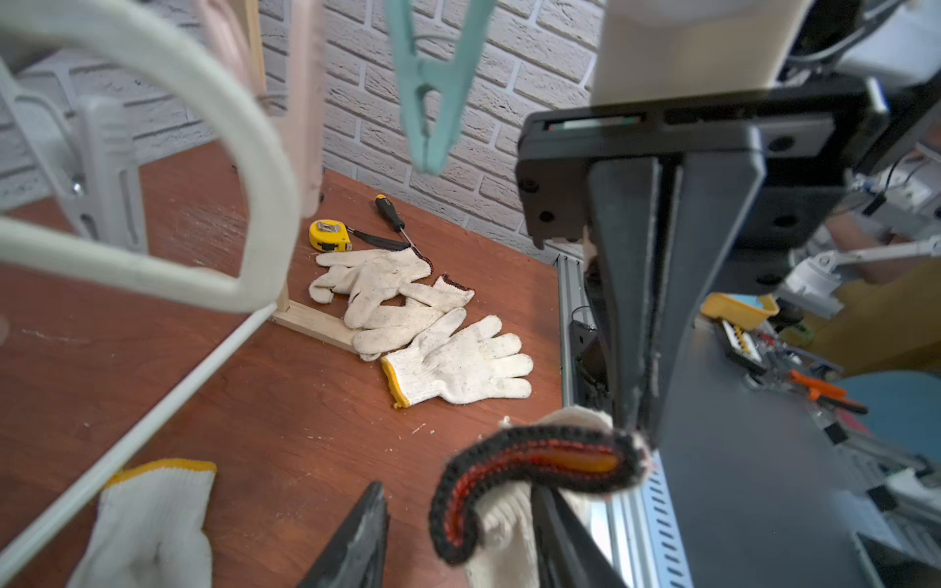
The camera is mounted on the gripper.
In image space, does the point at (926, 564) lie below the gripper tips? Yes.
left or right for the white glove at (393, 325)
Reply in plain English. Left, I think.
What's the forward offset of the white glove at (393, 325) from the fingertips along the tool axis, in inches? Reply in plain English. Looks like 12.3 inches.
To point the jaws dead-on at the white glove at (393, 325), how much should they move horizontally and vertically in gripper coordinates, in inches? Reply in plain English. Move 3.6 inches to the left and 5.2 inches down.
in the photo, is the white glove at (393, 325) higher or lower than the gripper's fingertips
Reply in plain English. In the photo, the white glove at (393, 325) appears higher than the gripper's fingertips.
